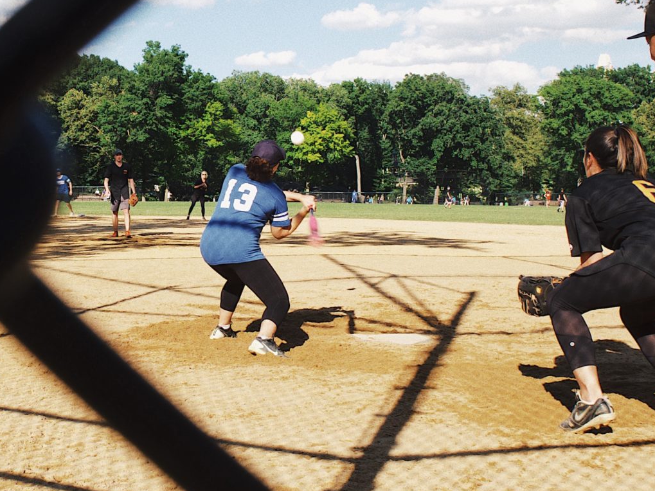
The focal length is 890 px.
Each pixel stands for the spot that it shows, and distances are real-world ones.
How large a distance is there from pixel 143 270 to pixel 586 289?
7330 millimetres

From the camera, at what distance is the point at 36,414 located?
429 cm

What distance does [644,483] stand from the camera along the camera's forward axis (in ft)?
12.1

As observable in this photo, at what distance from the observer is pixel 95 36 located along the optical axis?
498mm

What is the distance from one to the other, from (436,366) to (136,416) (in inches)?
210

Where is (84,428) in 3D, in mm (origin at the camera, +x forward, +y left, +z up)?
(4121, 1146, -861)

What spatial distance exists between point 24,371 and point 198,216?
23.2m

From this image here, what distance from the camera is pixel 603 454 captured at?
405 cm

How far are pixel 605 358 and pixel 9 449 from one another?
420 centimetres

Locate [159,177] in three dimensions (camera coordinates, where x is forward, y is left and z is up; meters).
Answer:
(65.72, 12.67, 5.16)

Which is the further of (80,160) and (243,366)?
(243,366)

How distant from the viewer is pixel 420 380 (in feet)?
17.5

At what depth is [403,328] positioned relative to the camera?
7.24 meters

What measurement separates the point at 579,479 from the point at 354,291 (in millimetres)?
5746

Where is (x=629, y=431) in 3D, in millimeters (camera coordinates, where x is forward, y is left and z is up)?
(4499, -1355, -844)

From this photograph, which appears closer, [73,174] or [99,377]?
[99,377]

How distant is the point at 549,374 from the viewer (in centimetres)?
572

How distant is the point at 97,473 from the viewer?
3.49m

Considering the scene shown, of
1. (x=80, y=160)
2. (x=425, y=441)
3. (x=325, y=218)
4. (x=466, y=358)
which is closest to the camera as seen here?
(x=80, y=160)

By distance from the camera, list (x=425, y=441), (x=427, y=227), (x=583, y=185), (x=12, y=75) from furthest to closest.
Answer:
(x=427, y=227)
(x=583, y=185)
(x=425, y=441)
(x=12, y=75)

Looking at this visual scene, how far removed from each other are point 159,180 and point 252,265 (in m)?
61.2

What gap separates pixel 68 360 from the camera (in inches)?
20.1
